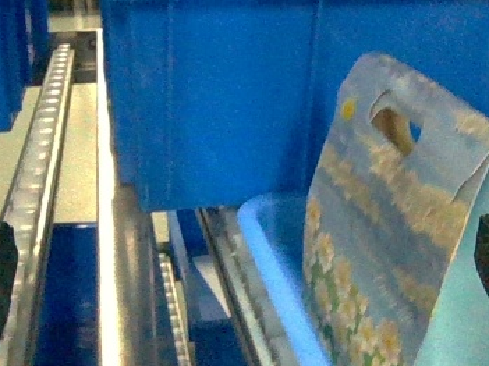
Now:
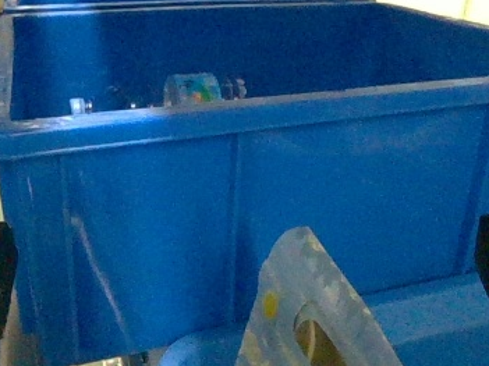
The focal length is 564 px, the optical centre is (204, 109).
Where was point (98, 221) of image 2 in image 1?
[195, 70]
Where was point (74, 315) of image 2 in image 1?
[169, 157]
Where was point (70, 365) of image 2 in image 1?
[162, 208]
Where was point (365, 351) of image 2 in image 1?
[435, 103]
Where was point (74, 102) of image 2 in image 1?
hidden
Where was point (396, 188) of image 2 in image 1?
[459, 71]
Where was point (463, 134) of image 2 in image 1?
out of view
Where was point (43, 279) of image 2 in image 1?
[146, 119]
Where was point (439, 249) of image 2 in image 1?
out of view
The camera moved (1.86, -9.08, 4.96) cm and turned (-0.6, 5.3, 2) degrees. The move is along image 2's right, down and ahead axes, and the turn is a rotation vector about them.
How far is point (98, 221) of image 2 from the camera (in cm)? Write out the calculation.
Same point in image 1: (195, 70)
Lens distortion: small
Without the rotation = (195, 70) rotated by (0.6, -5.3, -2) degrees = (141, 65)
Shift in y = 65 − 221 = -156 px
Pixels from centre = 65 − 109 = -44 px
Depth = (focal length × move down − pixels from centre × move ahead) ÷ shift = (564 × (-9.08) − (-44) × 4.96) ÷ (-156) = (-5121.12 − (-218.24)) ÷ (-156) = -4902.88 ÷ (-156) = 31.4 cm
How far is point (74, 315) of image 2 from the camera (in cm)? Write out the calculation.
Same point in image 1: (169, 157)
Lens distortion: small
Without the rotation = (169, 157) rotated by (0.6, -5.3, -2) degrees = (118, 154)
Shift in y = 154 − 315 = -161 px
Pixels from centre = 154 − 109 = 45 px
Depth = (focal length × move down − pixels from centre × move ahead) ÷ shift = (564 × (-9.08) − 45 × 4.96) ÷ (-161) = (-5121.12 − 223.2) ÷ (-161) = -5344.32 ÷ (-161) = 33.2 cm
